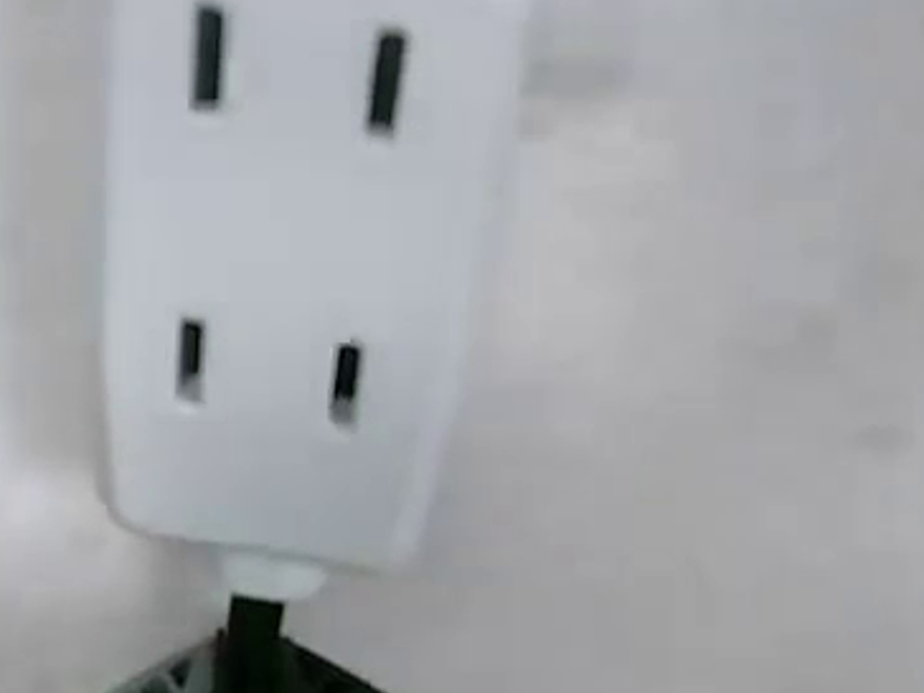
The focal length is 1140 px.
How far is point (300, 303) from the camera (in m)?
0.09
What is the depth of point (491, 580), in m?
0.13
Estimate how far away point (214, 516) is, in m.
0.10
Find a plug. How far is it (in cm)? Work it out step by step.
Position in the image: (313, 64)
Endpoints: (106, 236), (478, 267)
Size in pixels = sqrt((478 - 106)^2 + (267 - 236)^2) = 373 px
Real size: about 2.8 cm
Depth = focal length * real size / size in pixels = 1140 * 2.8 / 373 = 8.6 cm
